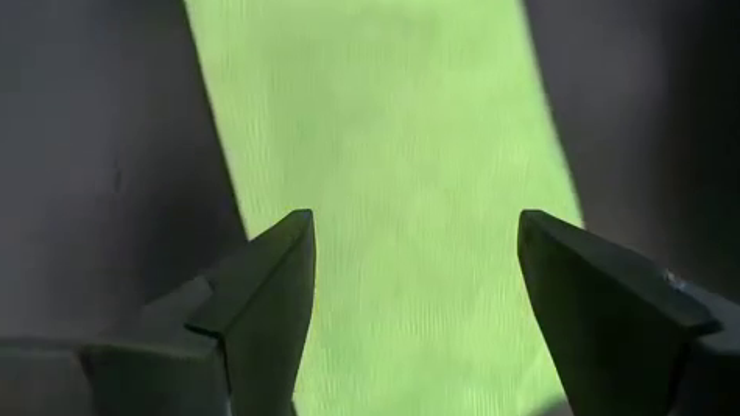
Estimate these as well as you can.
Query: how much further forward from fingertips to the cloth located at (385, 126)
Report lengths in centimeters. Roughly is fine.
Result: 11 centimeters
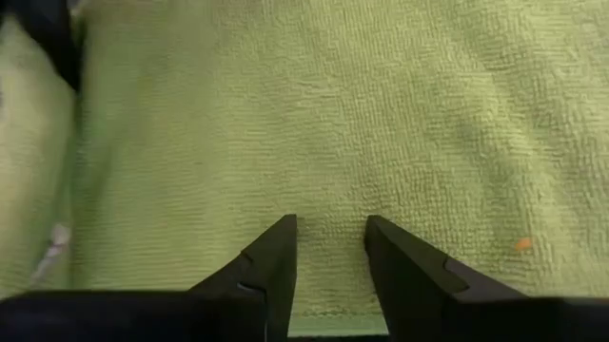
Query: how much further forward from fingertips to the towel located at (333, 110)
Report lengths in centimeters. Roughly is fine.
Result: 3 centimeters
